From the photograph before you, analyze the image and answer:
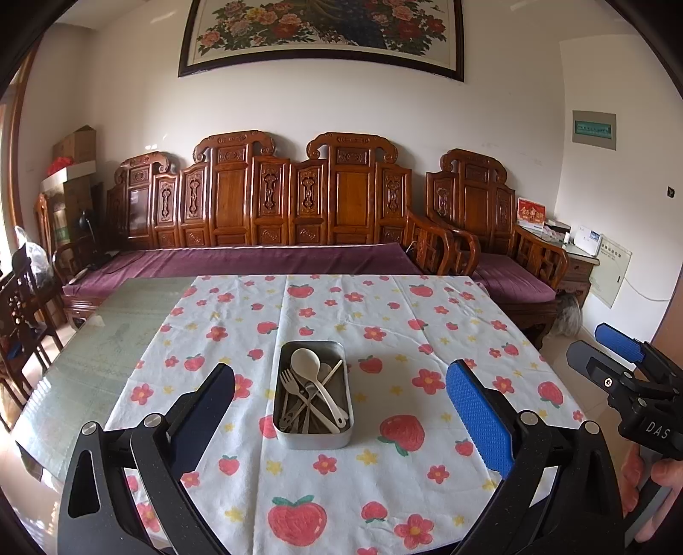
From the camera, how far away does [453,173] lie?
141.6 cm

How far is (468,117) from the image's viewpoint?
4.199 ft

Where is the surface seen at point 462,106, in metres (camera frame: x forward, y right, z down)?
(1.246, 0.782, -1.178)

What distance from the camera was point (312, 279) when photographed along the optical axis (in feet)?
2.806

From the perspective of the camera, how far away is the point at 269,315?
0.674 m

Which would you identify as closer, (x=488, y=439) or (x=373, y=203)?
(x=488, y=439)

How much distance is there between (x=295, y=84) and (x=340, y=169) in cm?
61.2

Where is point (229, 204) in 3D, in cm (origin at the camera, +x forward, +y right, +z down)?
(138.0, -65.2, -50.1)

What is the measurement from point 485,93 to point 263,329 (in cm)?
191.2

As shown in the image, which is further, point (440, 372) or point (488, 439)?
point (440, 372)

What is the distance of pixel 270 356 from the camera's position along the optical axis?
0.539 m

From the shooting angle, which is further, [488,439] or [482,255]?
[482,255]

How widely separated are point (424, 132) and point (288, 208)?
3.121 feet

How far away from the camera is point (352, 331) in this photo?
0.631m

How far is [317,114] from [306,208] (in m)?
0.579

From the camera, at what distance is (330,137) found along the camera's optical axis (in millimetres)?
1304

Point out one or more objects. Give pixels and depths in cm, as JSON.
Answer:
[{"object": "carved sofa", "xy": [273, 200], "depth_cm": 139.7}, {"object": "strawberry cloth", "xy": [385, 481], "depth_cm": 31.2}]

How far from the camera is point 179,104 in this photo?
111.6 centimetres
